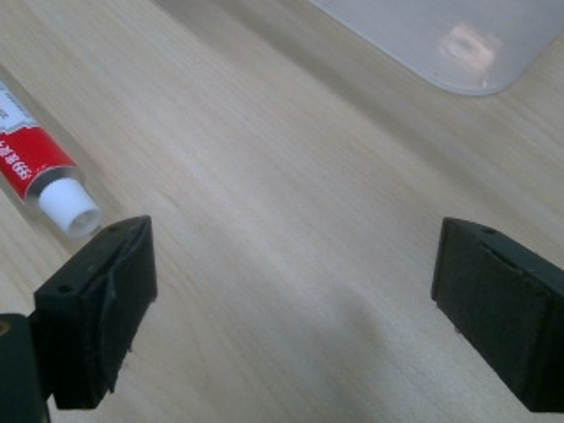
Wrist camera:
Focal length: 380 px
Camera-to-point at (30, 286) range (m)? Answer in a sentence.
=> It's 0.125 meters away.
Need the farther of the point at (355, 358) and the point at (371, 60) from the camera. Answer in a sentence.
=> That's the point at (371, 60).
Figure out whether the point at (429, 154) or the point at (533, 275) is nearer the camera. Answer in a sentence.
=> The nearer one is the point at (533, 275).
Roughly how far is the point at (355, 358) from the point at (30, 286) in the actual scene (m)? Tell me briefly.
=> About 0.112 meters, straight-line.
